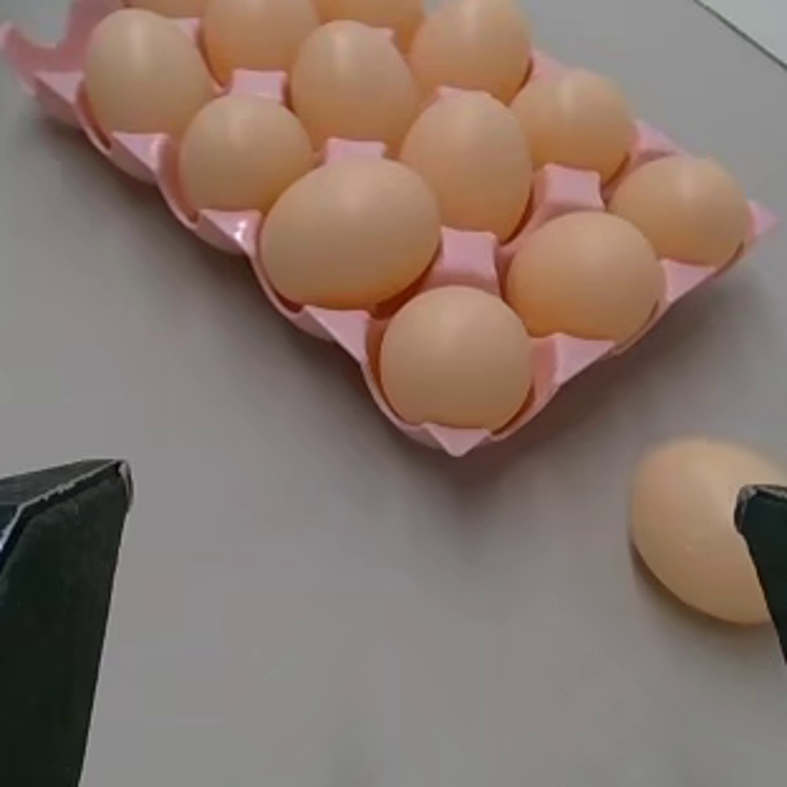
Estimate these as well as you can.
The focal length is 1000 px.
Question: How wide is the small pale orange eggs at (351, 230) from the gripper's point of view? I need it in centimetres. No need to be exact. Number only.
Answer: 5

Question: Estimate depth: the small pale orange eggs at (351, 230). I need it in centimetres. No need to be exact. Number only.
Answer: 25

